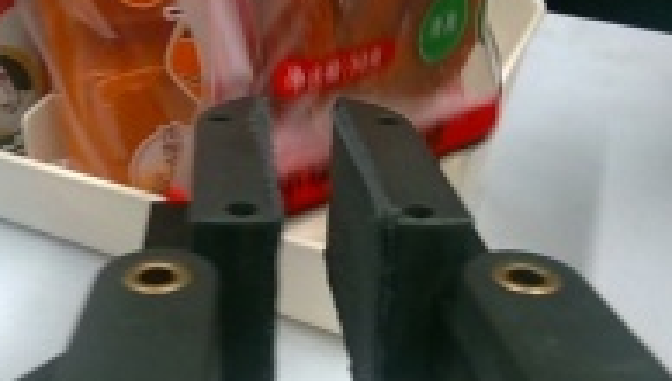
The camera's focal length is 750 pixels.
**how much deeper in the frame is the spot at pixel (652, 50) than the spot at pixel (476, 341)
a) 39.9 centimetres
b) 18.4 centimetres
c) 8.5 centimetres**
a

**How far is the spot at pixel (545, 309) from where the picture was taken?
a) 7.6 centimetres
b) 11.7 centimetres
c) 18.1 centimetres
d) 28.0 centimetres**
a

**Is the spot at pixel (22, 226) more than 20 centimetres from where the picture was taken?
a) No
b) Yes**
b

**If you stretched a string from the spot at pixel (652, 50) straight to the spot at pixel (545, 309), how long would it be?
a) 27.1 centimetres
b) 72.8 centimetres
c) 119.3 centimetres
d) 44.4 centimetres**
d

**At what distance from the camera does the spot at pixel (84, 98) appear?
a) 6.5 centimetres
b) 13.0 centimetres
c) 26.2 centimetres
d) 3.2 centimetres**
c

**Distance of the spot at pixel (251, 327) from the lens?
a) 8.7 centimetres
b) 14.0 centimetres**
a

